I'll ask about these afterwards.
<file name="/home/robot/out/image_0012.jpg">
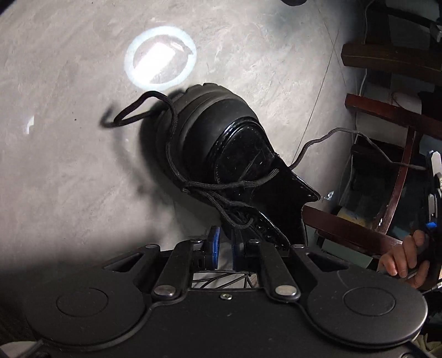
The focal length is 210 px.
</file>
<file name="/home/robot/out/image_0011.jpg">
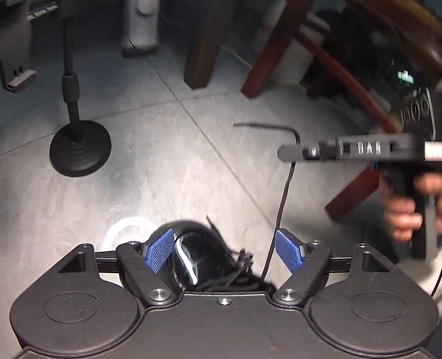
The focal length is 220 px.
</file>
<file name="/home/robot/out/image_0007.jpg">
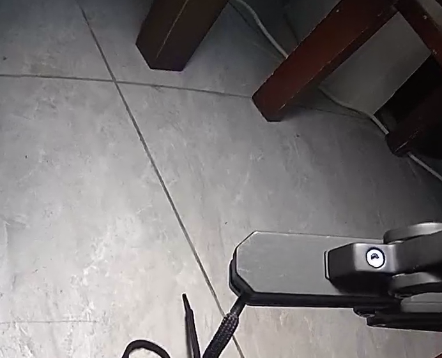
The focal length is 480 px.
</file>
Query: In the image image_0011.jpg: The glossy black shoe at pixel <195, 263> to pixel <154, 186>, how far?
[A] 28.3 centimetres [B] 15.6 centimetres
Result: [B] 15.6 centimetres
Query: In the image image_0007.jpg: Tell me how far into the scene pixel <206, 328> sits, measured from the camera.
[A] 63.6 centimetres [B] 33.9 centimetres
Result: [B] 33.9 centimetres
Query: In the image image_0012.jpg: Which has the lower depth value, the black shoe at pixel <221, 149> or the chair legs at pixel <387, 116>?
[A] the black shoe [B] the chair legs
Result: [A] the black shoe
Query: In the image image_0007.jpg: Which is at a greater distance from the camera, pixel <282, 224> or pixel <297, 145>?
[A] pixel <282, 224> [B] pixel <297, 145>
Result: [B] pixel <297, 145>
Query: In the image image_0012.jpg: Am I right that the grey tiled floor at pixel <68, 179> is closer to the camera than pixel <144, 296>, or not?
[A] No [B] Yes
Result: [A] No
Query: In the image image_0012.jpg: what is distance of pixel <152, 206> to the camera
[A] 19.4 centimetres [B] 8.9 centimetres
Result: [A] 19.4 centimetres
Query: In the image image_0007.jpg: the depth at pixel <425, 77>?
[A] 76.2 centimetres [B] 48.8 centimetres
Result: [A] 76.2 centimetres
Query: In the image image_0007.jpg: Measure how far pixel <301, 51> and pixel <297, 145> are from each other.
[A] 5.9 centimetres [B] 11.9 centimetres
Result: [B] 11.9 centimetres
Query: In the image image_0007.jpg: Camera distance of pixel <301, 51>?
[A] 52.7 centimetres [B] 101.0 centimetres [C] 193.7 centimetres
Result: [A] 52.7 centimetres
